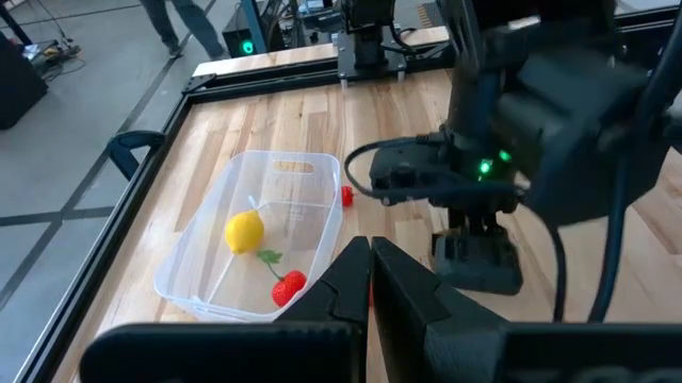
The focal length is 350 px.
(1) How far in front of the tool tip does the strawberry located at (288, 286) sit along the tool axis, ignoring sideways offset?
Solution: About 22.2 cm.
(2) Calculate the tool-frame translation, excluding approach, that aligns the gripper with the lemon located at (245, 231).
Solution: 13.0 cm to the left / 12.9 cm down.
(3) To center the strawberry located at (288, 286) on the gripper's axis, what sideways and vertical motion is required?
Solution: 7.1 cm to the left / 16.6 cm down.
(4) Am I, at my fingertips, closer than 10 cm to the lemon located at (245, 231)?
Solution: No.
